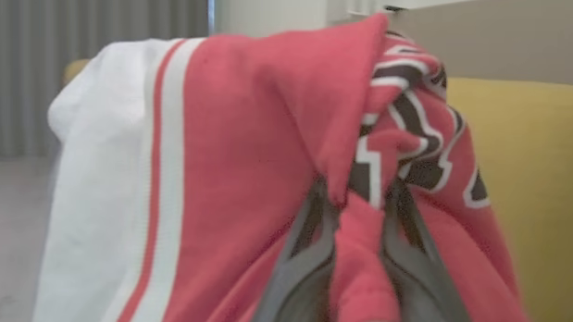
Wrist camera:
hey which is further back, the spot at pixel column 105, row 6 or the spot at pixel column 534, row 11
the spot at pixel column 105, row 6

Could you figure out which of the spot at pixel column 4, row 93 and the spot at pixel column 500, row 147 is farther away?
the spot at pixel column 4, row 93

From where this photo was taken, how far away is the spot at pixel column 61, row 38? Round it.
about 3.2 meters

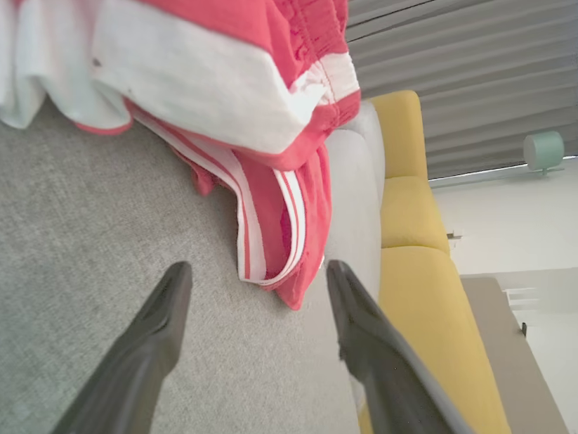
hey which is further back, the garment located at column 201, row 82 or the spot at pixel column 501, row 173
the spot at pixel column 501, row 173

Could you figure out which of the spot at pixel column 549, row 298 and the spot at pixel column 279, row 133 is farther away?
the spot at pixel column 549, row 298

From where this photo was taken, how far away is the spot at pixel column 497, row 29? Round it.
about 3.1 meters

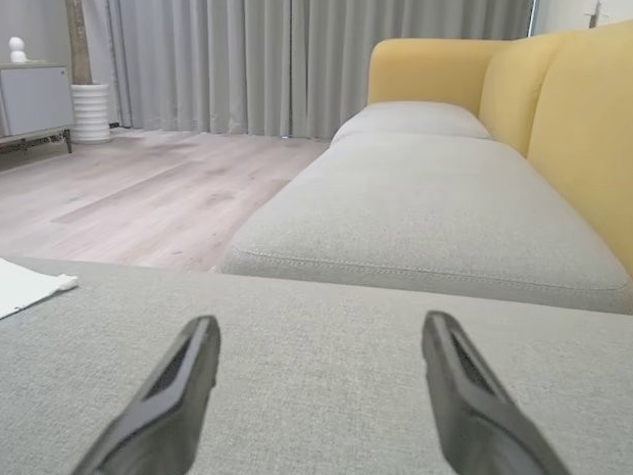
hey which is further back, the spot at pixel column 501, row 179 or the spot at pixel column 366, row 114
the spot at pixel column 366, row 114

Could you figure out which of the spot at pixel column 276, row 97 and the spot at pixel column 30, row 143 is farther away?
the spot at pixel column 276, row 97

From where this photo was taken, how far away is the spot at pixel column 197, row 370? Round it.
about 0.1 meters

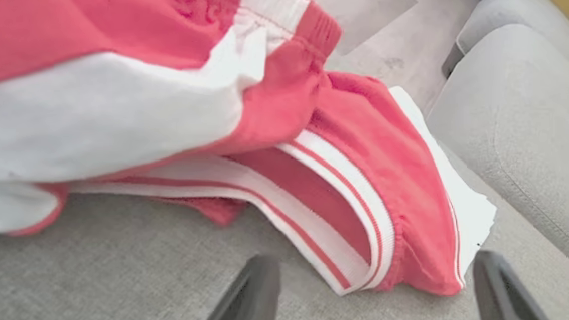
hey which is further back, the spot at pixel column 25, row 201 or the spot at pixel column 300, row 41
the spot at pixel column 300, row 41

Could you figure out which of the garment located at column 64, row 47 and the spot at pixel column 332, row 155 is farther away?
the spot at pixel column 332, row 155

From where this photo was taken, how far away is the spot at pixel column 181, row 315? Round it.
about 0.2 meters

